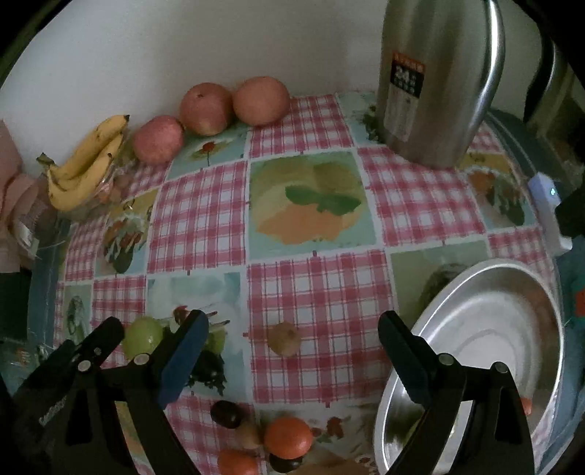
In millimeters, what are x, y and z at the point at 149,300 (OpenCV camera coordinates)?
(-153, 53, 202)

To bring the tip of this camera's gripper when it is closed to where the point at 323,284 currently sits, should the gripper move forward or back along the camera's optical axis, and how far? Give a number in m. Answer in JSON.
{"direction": "forward", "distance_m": 0.052}

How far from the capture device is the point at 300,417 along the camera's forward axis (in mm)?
146

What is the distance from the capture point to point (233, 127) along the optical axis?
0.900ft

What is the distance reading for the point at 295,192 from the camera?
21.3 centimetres

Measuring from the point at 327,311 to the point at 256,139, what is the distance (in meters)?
0.215

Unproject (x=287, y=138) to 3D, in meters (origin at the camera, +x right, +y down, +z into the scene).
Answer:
(-0.004, -0.135, 0.244)

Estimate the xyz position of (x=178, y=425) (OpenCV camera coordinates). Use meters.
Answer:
(-0.114, 0.175, 0.152)

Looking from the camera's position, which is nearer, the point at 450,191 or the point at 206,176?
the point at 450,191

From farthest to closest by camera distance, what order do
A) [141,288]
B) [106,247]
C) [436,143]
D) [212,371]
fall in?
1. [106,247]
2. [141,288]
3. [436,143]
4. [212,371]

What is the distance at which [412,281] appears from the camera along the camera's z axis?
0.555 ft

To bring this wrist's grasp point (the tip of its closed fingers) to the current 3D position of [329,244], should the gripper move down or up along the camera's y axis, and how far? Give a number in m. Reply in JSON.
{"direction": "up", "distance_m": 0.042}

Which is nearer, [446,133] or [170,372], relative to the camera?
[170,372]

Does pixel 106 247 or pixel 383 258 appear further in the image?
pixel 106 247

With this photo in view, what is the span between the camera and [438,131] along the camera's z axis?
0.161 meters

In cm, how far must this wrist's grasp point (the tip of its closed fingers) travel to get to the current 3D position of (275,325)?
5.5

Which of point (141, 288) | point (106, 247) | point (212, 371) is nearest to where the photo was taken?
point (212, 371)

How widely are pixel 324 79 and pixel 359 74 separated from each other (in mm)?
55

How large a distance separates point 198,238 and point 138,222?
4.27 inches

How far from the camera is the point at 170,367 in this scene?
68mm

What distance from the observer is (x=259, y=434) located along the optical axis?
5.18 inches

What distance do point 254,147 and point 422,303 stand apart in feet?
0.797

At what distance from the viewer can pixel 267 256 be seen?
196mm

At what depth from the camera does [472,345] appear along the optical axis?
0.138 metres

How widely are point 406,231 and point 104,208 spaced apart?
0.430 metres

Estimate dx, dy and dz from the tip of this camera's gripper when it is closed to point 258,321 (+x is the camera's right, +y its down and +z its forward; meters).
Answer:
(-0.029, 0.022, 0.050)

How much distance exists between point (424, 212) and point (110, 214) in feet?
1.366
